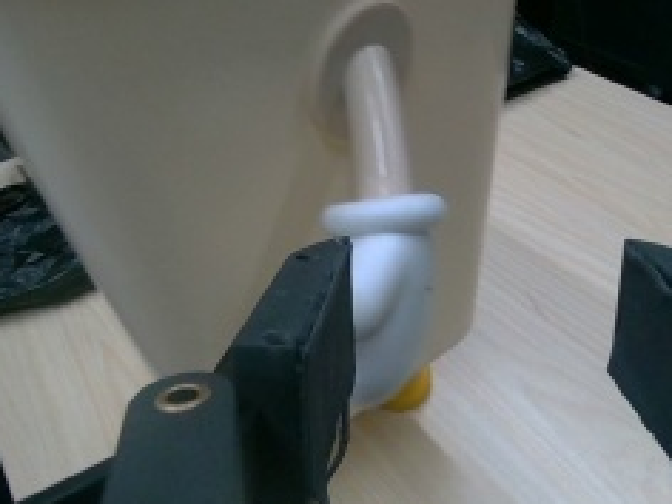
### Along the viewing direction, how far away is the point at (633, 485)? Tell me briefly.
Roughly 29.0 cm.

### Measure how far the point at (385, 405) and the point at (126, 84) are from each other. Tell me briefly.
Somewhere around 24.3 cm.

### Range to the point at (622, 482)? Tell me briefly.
About 29.3 cm.

